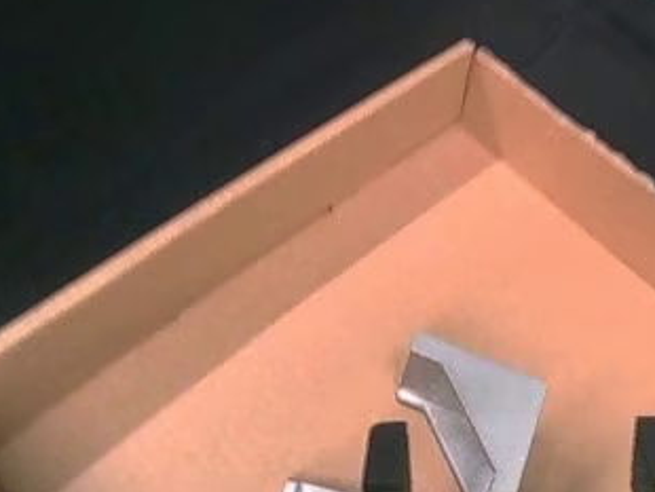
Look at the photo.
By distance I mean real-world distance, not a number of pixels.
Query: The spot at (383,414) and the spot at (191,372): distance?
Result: 60 mm
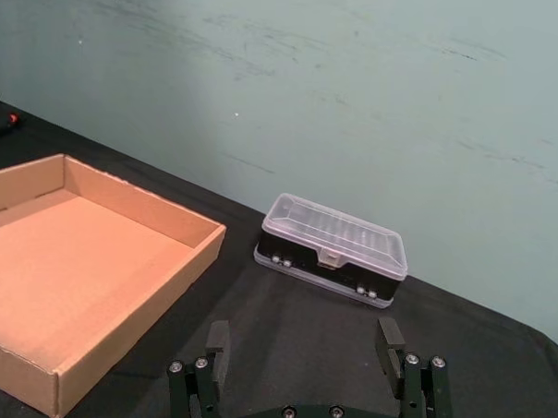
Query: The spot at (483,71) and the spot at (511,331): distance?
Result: 398 mm
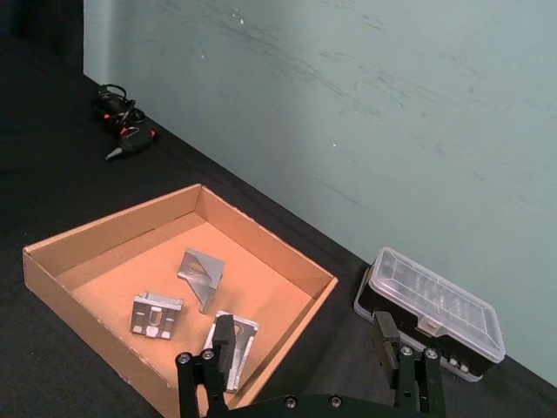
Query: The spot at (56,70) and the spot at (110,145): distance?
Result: 270 mm
